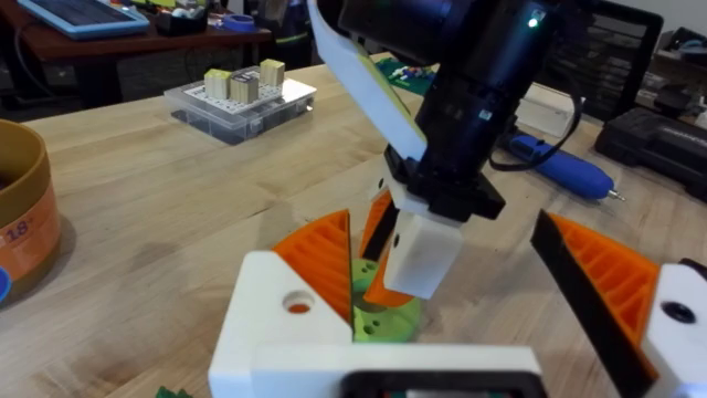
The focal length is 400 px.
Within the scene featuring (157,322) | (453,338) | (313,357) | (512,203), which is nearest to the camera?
(313,357)

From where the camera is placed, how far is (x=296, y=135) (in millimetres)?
610

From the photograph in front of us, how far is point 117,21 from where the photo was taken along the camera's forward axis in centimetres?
115.6

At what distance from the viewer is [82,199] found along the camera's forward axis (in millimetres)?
417

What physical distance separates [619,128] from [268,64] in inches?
24.63

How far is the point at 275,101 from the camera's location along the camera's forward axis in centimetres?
62.0

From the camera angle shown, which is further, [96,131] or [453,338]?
[96,131]

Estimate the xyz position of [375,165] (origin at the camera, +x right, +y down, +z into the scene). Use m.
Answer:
(0.035, -0.054, 0.574)

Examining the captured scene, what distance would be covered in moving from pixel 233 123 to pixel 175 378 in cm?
35.3

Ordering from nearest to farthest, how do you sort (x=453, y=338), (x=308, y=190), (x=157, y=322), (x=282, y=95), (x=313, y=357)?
(x=313, y=357), (x=157, y=322), (x=453, y=338), (x=308, y=190), (x=282, y=95)

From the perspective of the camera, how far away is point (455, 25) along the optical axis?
24.3cm

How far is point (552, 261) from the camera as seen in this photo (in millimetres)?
158

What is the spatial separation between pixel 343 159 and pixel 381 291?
0.305 m

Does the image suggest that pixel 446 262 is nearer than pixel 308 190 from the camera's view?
Yes

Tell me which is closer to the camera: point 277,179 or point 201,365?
point 201,365

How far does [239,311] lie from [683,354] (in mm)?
109

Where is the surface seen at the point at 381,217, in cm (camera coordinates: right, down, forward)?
(2.6, 1.2, 32.8)

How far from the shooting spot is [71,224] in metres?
0.385

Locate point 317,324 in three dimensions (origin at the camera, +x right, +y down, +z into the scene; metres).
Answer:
(-0.008, 0.030, 0.101)

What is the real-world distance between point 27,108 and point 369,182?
2.295 m

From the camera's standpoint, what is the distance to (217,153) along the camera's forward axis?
1.745 feet

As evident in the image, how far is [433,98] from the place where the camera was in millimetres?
277

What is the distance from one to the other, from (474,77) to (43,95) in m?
2.525
